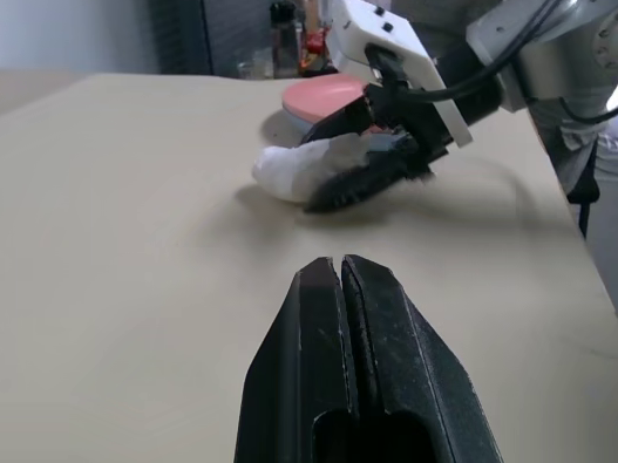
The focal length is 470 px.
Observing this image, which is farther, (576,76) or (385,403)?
(576,76)

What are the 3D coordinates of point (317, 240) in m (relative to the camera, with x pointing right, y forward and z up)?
(0.005, 0.286, -0.006)

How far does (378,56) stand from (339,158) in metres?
0.082

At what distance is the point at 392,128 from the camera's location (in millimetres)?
301

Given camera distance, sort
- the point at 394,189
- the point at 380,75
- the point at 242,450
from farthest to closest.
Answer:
1. the point at 394,189
2. the point at 380,75
3. the point at 242,450

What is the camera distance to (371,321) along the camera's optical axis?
0.070 meters

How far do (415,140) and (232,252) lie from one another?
0.442 feet

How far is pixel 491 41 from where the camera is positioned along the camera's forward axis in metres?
0.282

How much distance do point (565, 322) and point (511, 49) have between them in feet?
0.513

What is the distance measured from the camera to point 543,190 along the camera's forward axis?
0.326 metres

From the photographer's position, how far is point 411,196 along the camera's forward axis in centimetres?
32.6

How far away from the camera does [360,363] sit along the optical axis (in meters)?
0.065

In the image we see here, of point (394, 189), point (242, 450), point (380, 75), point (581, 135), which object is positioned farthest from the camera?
point (581, 135)

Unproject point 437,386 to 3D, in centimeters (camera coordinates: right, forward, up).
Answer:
(1.7, 6.3, -2.1)

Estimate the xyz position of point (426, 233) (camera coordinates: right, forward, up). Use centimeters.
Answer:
(7.2, 28.8, -0.1)

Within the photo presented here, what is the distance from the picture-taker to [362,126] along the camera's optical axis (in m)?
0.315

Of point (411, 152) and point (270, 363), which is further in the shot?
point (411, 152)

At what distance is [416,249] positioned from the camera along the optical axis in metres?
0.276

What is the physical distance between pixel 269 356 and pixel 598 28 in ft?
0.920

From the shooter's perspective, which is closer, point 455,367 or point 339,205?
point 455,367

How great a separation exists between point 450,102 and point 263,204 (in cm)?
13.9

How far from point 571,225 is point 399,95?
14.1 cm

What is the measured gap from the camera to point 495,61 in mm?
273
